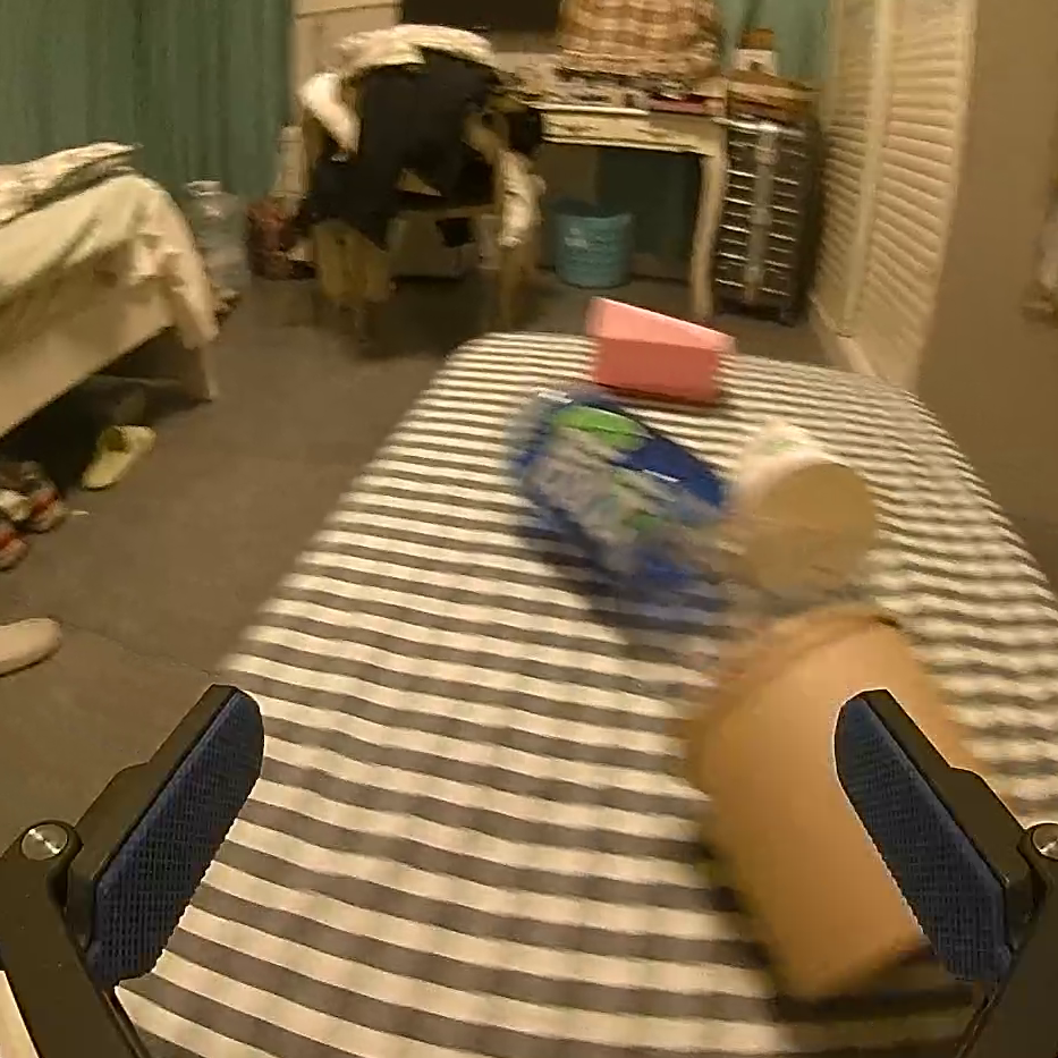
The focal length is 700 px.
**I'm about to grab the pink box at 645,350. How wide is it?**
About 0.058 metres

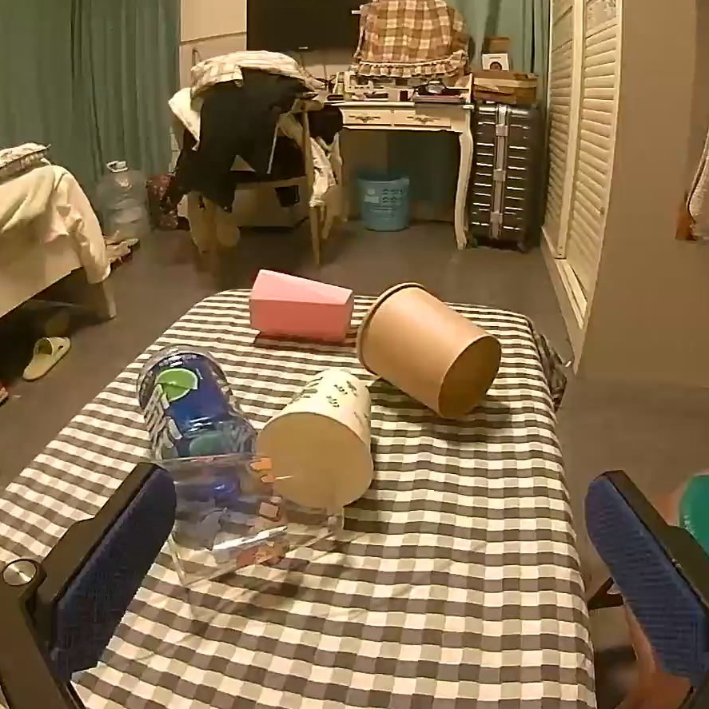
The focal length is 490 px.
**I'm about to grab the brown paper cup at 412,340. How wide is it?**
About 0.071 metres

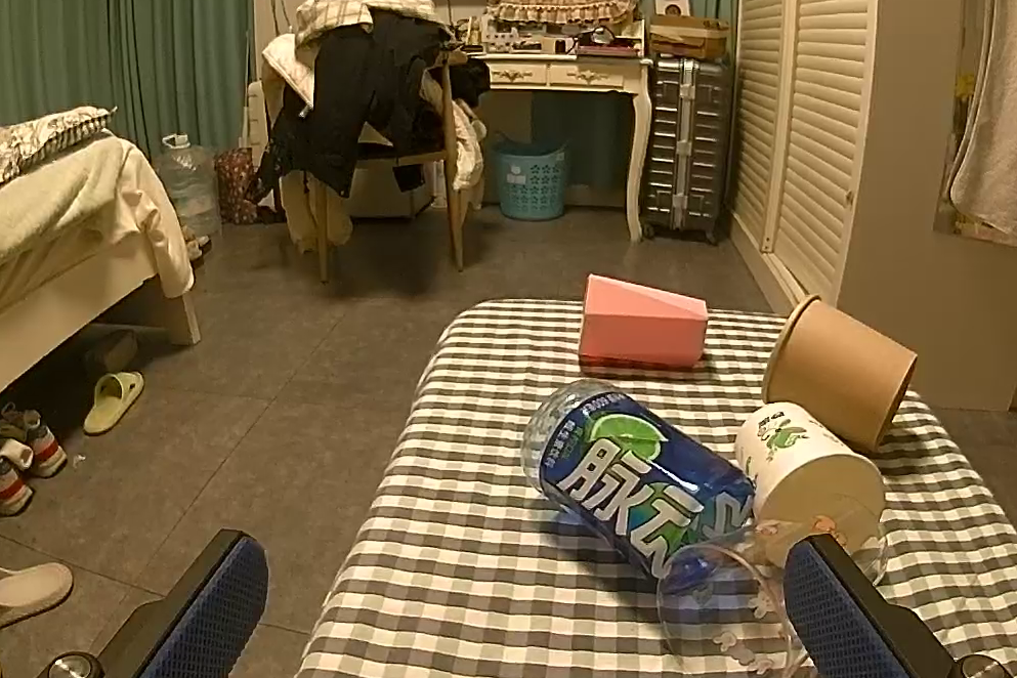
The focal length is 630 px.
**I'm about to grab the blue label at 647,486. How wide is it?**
About 0.060 metres

